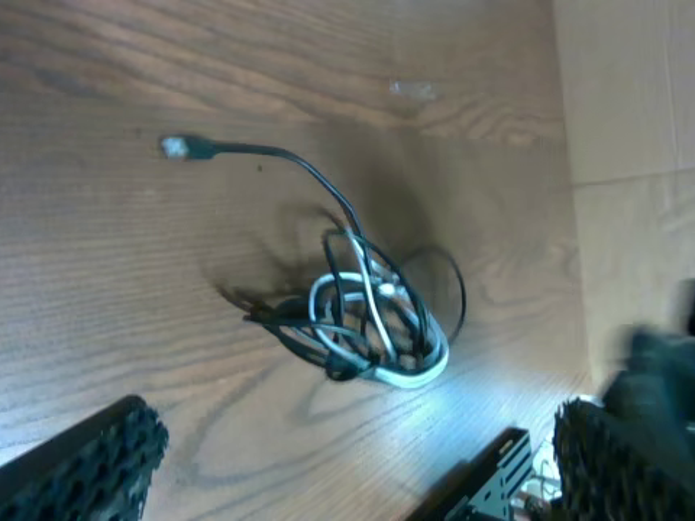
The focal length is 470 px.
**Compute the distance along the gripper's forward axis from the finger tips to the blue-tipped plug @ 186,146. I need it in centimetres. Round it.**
Estimated 23 centimetres.

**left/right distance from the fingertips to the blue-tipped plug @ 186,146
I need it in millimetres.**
Looks like 109 millimetres to the left.

